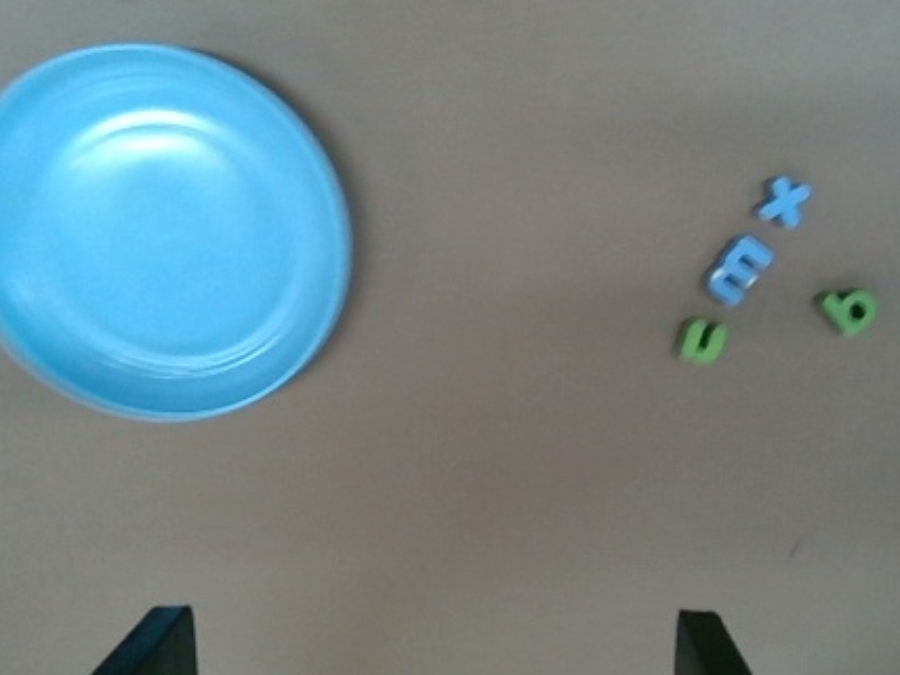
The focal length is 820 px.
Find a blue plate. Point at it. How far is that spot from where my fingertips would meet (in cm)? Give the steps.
Where the fingertips would meet: pixel (435, 655), depth ≈ 16.4 cm
Blue plate: pixel (154, 249), depth ≈ 44.5 cm
Ahead = object depth - fingertip depth = 44.5 - 16.4 = 28.1 cm
Right of the fingertips ≈ -17.1 cm
Down from the fingertips ≈ -11.6 cm
Distance = √(ahead² + right² + down²) = √(28.1² + (-17.1)² + (-11.6)²) = 34.9 cm
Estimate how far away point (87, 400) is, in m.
0.450
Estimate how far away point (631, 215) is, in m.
0.464
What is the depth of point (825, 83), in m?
0.449
